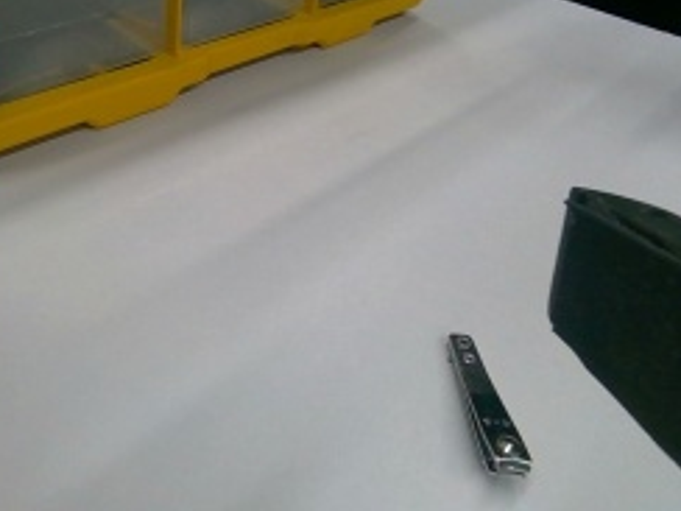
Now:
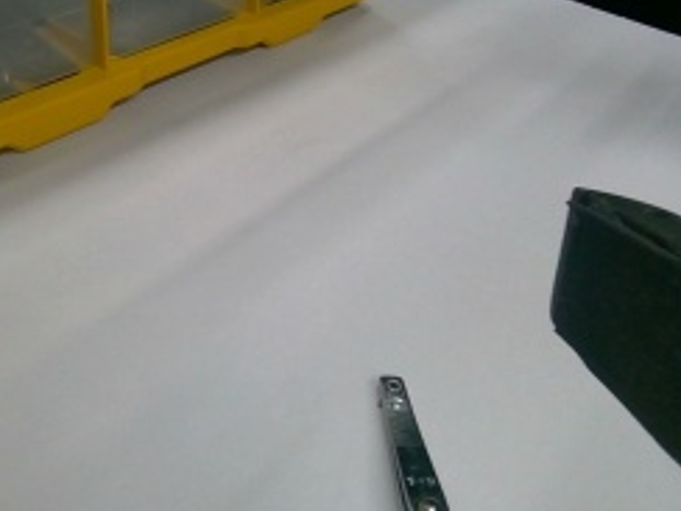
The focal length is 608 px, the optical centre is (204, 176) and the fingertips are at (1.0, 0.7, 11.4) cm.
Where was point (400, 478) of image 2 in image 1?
[476, 421]
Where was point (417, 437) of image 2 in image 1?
[489, 386]
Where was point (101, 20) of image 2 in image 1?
[176, 10]
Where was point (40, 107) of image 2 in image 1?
[118, 86]
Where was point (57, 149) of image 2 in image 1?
[128, 128]
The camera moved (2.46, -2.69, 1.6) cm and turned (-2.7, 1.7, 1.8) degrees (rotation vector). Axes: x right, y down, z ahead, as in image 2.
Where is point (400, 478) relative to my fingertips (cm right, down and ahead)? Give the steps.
Same point in image 1: (476, 421)
Lens distortion: small
With the camera's turn undone = (476, 421) rotated by (2.7, -1.7, -1.8) degrees = (457, 377)
Disparity in y = 377 − 478 = -101 px
Pixels from centre = 377 − 176 = 201 px
Depth = (focal length × move down − pixels from centre × move ahead) ÷ disparity = (608 × (-2.69) − 201 × 1.6) ÷ (-101) = (-1635.52 − 321.6) ÷ (-101) = -1957.12 ÷ (-101) = 19.4 cm
Right of the camera = (x − centre x) × depth ÷ focal length = (400 − 204) × 19.4 ÷ 608 = 6.3 cm
Down from the camera = (y − centre y) × depth ÷ focal length = (478 − 176) × 19.4 ÷ 608 = 9.6 cm
From the fingertips = (right, down, depth) − fingertips = (6.3, 9.6, 19.4) − (1.0, 0.7, 11.4) = (5.3, 8.9, 8.0) cm
Would the fingertips close on that exact spot? no
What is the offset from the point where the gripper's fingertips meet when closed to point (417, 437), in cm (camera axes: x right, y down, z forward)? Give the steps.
Same point in image 1: (489, 386)
Lens distortion: small
With the camera's turn undone = (489, 386) rotated by (2.7, -1.7, -1.8) degrees = (469, 343)
Disparity in y = 343 − 437 = -94 px
Pixels from centre = 343 − 176 = 167 px
Depth = (focal length × move down − pixels from centre × move ahead) ÷ disparity = (608 × (-2.69) − 167 × 1.6) ÷ (-94) = (-1635.52 − 267.2) ÷ (-94) = -1902.72 ÷ (-94) = 20.2 cm
Right of the camera = (x − centre x) × depth ÷ focal length = (417 − 204) × 20.2 ÷ 608 = 7.1 cm
Down from the camera = (y − centre y) × depth ÷ focal length = (437 − 176) × 20.2 ÷ 608 = 8.7 cm
From the fingertips = (right, down, depth) − fingertips = (7.1, 8.7, 20.2) − (1.0, 0.7, 11.4) = (6.1, 8.0, 8.8) cm
Would the fingertips close on that exact spot? no
